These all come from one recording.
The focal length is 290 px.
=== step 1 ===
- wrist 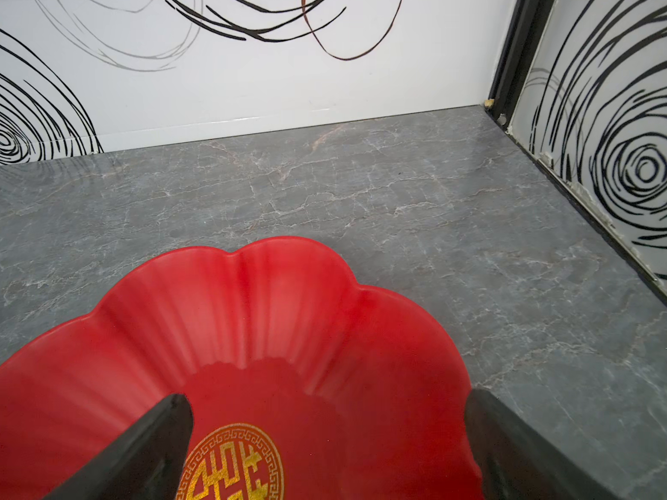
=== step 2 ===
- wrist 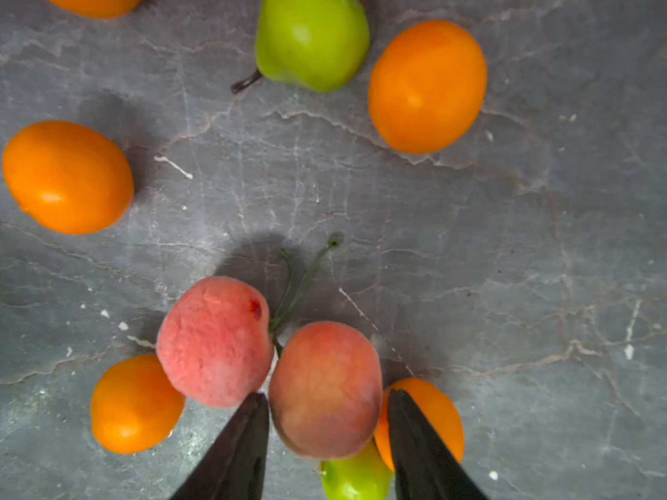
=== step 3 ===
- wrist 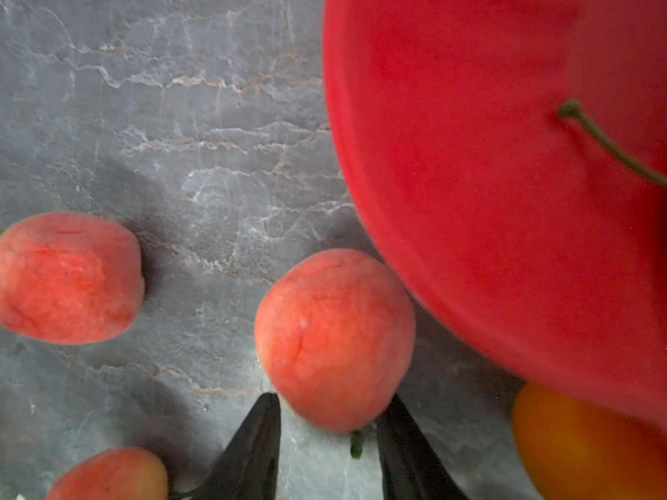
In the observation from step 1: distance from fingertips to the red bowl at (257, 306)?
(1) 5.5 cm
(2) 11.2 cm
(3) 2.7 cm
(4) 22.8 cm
2

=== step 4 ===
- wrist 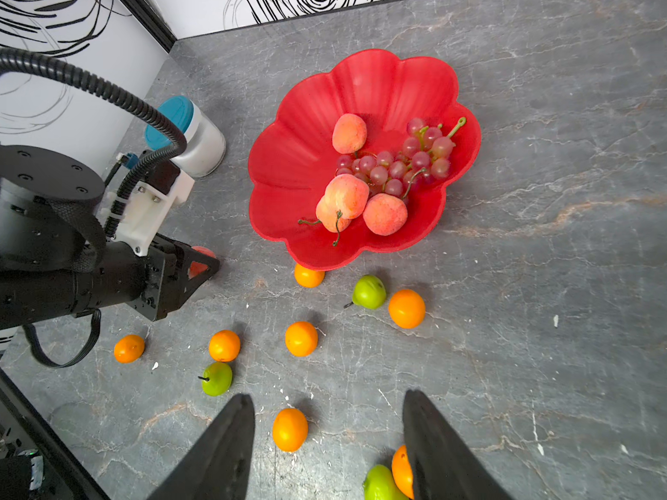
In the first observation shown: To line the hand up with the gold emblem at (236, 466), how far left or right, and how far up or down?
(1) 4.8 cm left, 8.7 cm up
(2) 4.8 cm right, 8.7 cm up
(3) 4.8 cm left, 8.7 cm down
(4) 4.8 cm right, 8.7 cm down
3

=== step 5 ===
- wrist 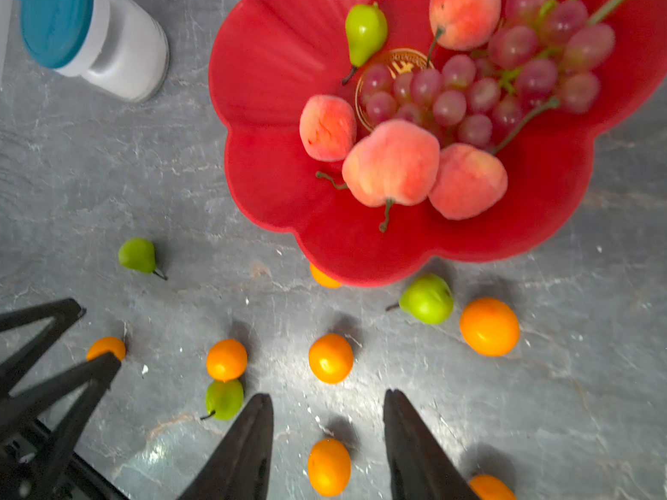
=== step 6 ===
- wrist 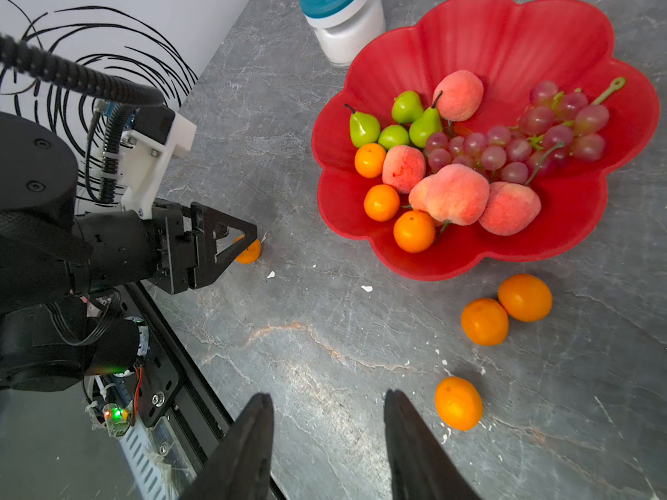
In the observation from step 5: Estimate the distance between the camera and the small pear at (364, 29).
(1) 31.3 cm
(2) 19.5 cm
2

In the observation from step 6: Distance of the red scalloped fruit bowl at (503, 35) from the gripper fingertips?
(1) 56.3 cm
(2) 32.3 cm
2

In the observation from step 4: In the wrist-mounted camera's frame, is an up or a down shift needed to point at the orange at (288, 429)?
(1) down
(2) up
1

